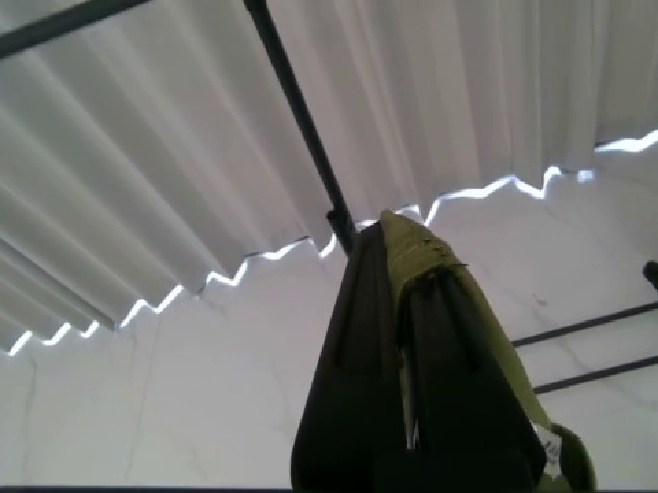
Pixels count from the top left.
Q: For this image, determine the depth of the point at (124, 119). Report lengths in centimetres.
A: 131.1 centimetres.
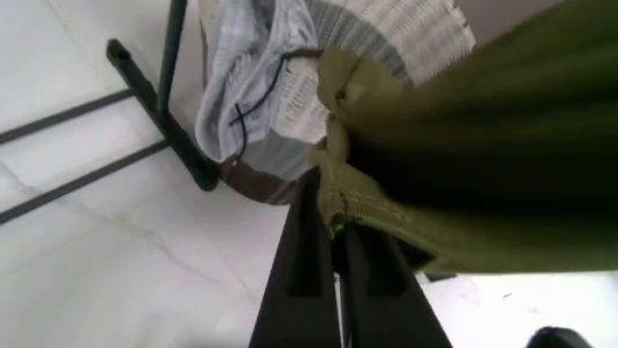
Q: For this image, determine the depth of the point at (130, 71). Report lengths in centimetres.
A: 83.8 centimetres.
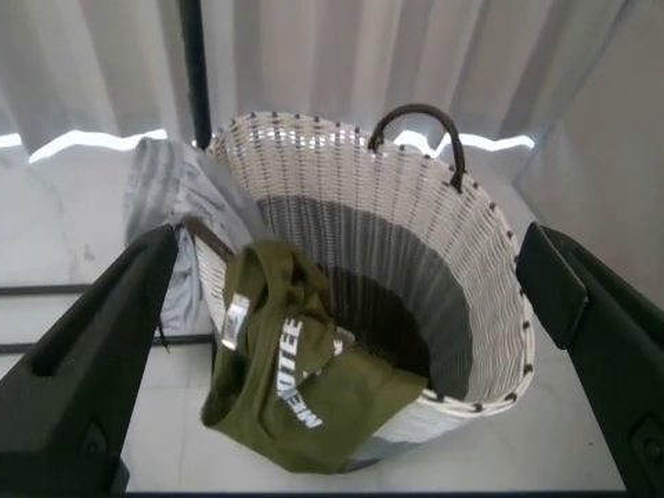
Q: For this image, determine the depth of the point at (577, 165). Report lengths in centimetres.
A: 118.9 centimetres.
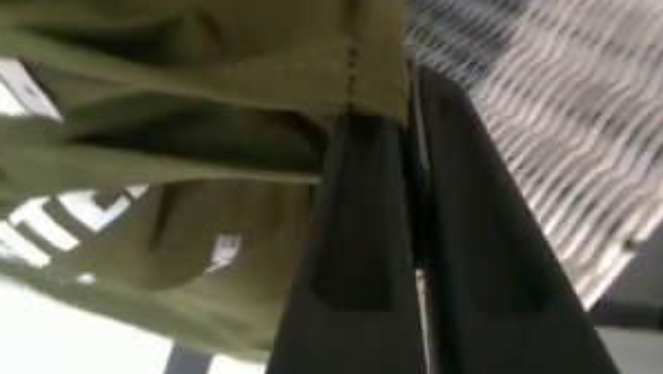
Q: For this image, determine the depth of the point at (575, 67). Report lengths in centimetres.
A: 36.9 centimetres.
